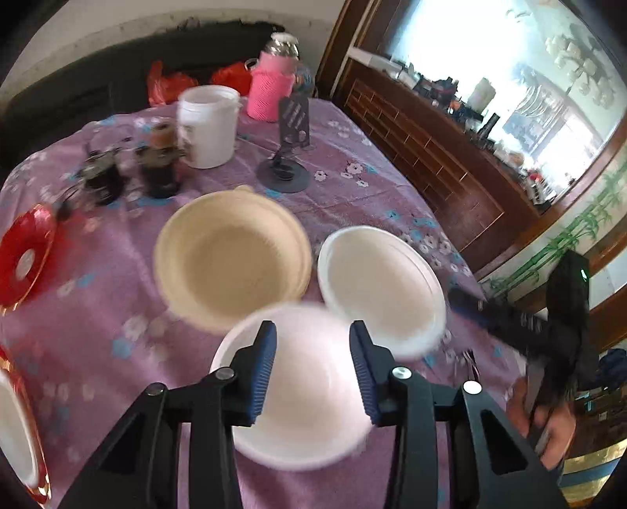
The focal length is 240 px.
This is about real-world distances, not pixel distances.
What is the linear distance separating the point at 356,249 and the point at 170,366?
22.4 centimetres

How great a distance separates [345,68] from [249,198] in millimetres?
1317

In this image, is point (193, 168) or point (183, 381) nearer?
point (183, 381)

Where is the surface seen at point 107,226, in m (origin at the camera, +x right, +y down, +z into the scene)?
(-0.258, -0.048, 0.218)

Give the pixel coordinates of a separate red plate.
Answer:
[23, 254]

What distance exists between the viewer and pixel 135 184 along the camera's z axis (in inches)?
10.25

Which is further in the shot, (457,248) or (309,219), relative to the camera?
(457,248)

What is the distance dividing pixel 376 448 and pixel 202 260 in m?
0.269

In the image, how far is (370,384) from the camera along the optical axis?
2.84 inches

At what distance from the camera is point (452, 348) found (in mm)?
273

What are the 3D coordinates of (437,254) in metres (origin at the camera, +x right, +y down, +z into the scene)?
(0.196, -0.016, 0.345)

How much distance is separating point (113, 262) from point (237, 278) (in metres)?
0.151

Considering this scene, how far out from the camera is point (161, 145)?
218 mm

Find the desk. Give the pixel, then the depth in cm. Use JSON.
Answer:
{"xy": [352, 203], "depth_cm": 34.8}

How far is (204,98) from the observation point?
0.236m

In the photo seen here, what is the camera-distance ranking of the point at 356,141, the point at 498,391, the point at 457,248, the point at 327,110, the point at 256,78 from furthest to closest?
the point at 457,248, the point at 327,110, the point at 356,141, the point at 256,78, the point at 498,391

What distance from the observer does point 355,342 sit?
0.100 meters

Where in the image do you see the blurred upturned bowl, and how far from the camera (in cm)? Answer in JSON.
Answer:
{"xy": [301, 391], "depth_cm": 19.9}

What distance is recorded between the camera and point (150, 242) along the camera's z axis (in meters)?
0.228

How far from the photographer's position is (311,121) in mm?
459
